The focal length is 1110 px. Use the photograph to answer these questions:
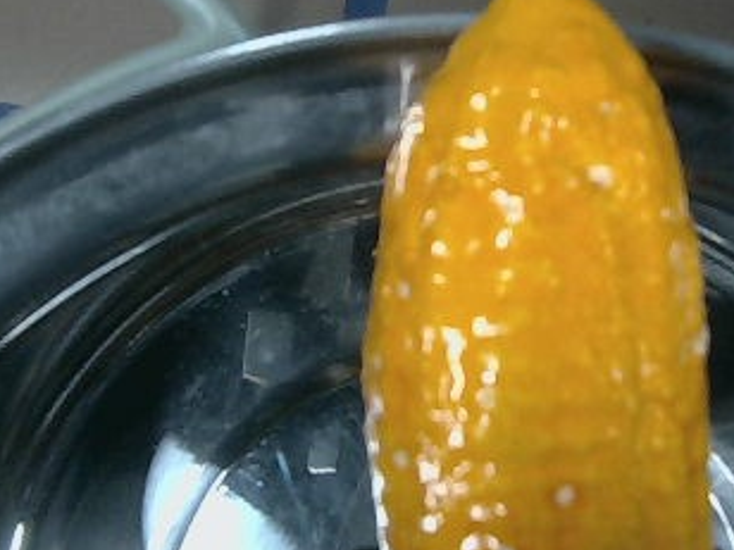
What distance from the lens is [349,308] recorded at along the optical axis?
204mm

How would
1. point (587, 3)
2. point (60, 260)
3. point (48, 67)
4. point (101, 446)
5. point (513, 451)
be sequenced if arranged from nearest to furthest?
1. point (513, 451)
2. point (587, 3)
3. point (60, 260)
4. point (101, 446)
5. point (48, 67)

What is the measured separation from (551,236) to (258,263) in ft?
0.257

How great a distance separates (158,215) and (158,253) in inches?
0.45

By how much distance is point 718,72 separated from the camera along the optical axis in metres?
0.160

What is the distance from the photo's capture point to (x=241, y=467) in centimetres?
22.4

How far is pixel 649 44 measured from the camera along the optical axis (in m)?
0.165

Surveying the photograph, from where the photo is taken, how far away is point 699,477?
0.466 feet

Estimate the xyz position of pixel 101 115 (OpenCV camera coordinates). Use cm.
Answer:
(-3.9, -2.4, 16.5)

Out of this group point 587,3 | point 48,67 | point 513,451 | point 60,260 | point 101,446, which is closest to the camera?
point 513,451

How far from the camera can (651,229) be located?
13.8cm

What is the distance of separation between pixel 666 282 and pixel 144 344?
10.7 cm

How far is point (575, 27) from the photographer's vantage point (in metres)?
0.147

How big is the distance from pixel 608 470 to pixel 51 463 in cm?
11.7

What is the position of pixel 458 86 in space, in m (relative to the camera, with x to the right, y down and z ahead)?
(0.012, -0.025, 0.145)

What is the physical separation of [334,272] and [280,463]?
0.045 m

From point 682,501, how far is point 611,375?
0.020 meters

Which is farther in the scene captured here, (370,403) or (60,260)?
(60,260)

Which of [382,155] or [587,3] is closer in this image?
[587,3]

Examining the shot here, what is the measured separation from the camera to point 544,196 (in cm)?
13.7

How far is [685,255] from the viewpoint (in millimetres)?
141

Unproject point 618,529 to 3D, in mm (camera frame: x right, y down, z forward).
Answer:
(31, 31, 135)

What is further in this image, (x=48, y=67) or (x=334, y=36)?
(x=48, y=67)
